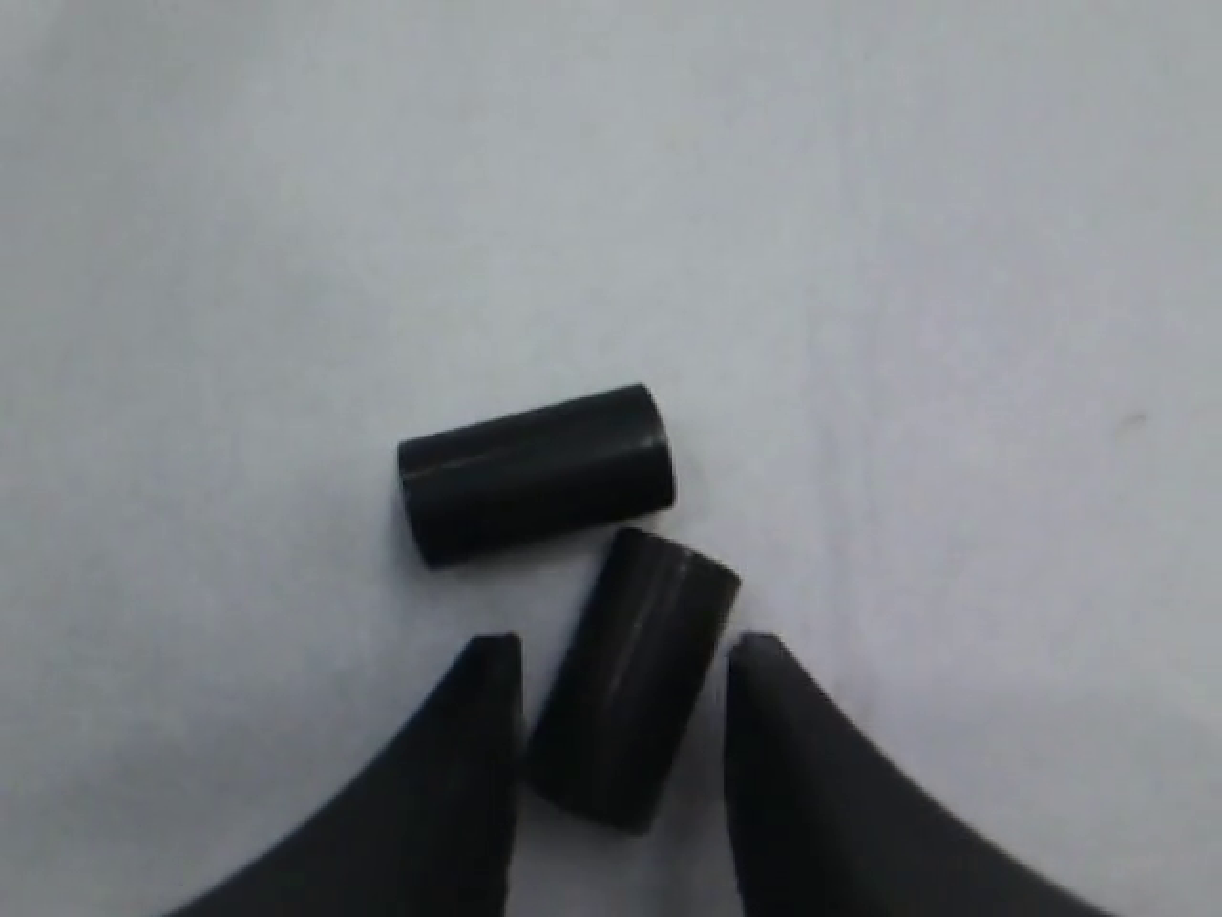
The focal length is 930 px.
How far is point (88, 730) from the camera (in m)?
0.127
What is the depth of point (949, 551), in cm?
14.3
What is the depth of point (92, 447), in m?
0.133
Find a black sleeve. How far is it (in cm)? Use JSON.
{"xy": [631, 682], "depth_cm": 11.9}
